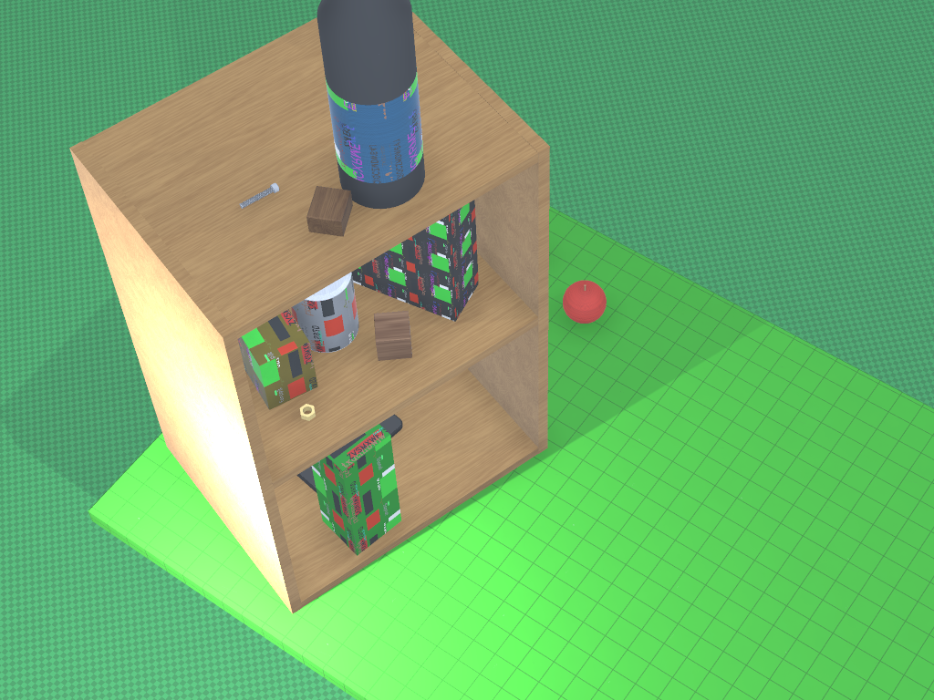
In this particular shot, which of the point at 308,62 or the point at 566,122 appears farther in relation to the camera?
the point at 566,122

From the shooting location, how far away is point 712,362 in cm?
242.3

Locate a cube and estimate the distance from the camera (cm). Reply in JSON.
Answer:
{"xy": [392, 335], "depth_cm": 204.1}

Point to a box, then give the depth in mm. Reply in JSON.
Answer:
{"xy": [359, 489], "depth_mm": 2146}

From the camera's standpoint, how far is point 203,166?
1862 millimetres

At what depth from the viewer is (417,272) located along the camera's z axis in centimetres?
205.3

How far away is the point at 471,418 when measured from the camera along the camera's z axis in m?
2.367

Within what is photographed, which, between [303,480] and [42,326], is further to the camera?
[42,326]

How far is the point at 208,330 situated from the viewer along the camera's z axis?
5.822ft

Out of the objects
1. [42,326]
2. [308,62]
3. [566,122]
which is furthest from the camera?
[566,122]

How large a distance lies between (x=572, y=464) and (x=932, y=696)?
1.749 ft

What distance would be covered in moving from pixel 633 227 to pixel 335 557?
1397 millimetres

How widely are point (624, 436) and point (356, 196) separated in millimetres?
685

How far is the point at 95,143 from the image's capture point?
188.5 cm

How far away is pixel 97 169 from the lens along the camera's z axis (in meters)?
1.864

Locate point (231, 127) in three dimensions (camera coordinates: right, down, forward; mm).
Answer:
(-248, -235, 1892)

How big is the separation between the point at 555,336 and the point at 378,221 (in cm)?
68.5

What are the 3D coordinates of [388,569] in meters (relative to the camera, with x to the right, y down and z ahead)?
(-0.099, 0.276, 2.261)

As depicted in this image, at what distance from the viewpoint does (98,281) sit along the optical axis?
3.436m
